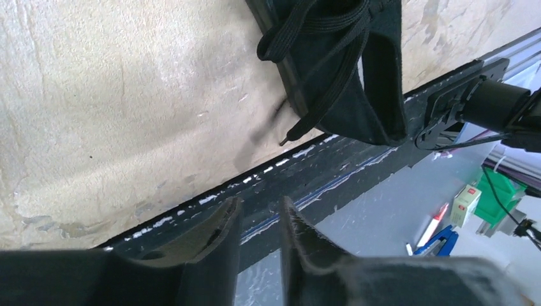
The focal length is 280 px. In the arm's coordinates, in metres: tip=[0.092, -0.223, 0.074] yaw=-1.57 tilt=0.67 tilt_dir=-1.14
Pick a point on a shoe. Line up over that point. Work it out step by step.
Shoe: at (321, 32)
Where the gripper would land: (209, 150)
Offset right in the picture ≈ 0.047 m
Offset up in the picture ≈ 0.079 m
Picture right, in the arm's axes = (cos(yaw), sin(yaw)) = (cos(-1.57), sin(-1.57)) = (0.001, -1.000)
Picture up, in the arm's axes = (-sin(yaw), cos(yaw)) = (1.000, 0.001)
Move = offset right × picture right + offset up × picture up = 0.047 × (0.001, -1.000) + 0.079 × (1.000, 0.001) = (0.079, -0.047) m
Goal = tip + move = (0.092, -0.223) + (0.079, -0.047) = (0.171, -0.270) m
Distance to move = √(0.079² + (-0.047)²) = 0.092 m
Already lined up (within 0.02 m)? 0.092 ≥ 0.02, so no
